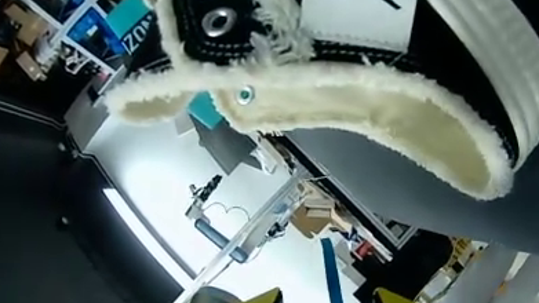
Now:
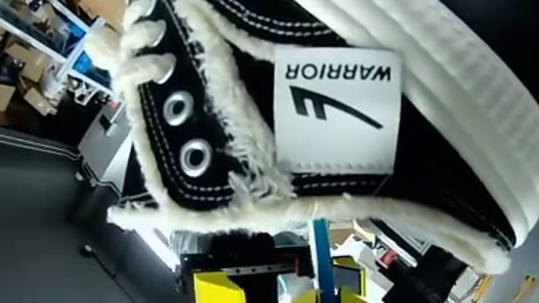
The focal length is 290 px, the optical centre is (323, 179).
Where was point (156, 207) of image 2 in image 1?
[170, 68]
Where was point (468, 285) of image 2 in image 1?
[439, 288]
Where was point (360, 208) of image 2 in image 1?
[374, 77]
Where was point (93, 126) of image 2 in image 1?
[80, 96]
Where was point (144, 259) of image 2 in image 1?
[118, 236]
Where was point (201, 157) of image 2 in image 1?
[225, 21]
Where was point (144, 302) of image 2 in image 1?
[115, 280]
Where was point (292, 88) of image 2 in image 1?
out of view
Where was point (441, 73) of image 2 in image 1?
out of view
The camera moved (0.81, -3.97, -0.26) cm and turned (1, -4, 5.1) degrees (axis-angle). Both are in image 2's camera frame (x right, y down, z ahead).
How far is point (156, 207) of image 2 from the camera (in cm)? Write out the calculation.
Same point in image 1: (170, 68)
Lens distortion: too large to triangulate
Depth ≈ 8.6 cm
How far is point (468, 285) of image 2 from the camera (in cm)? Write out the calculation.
Same point in image 1: (439, 288)
Lens distortion: too large to triangulate
Depth ≈ 296.3 cm
